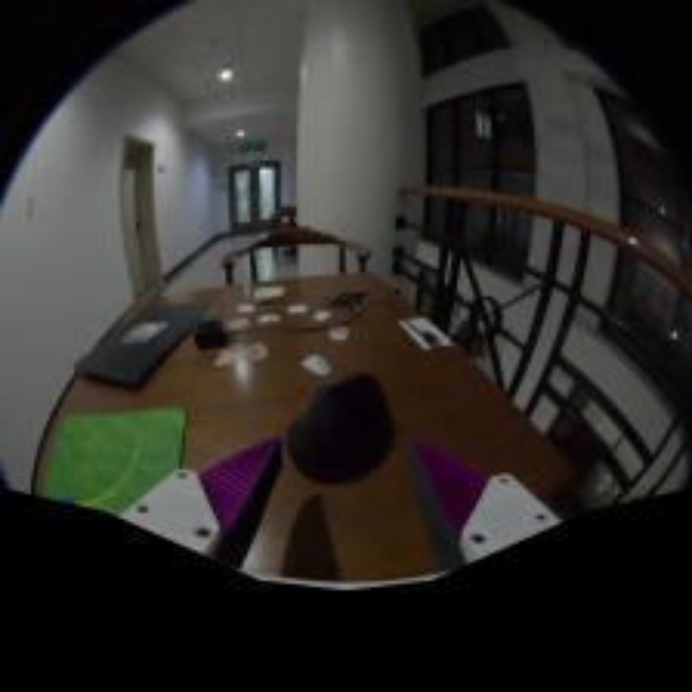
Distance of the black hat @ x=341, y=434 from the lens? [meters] 0.22 meters.
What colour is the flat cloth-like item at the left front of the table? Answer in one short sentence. It is bright green with some yellow on it.
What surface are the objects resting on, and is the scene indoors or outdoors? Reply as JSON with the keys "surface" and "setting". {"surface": "brown wooden table", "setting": "indoors"}
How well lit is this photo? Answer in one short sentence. The photo is rather dim, with a few ceiling lights showing in the background.
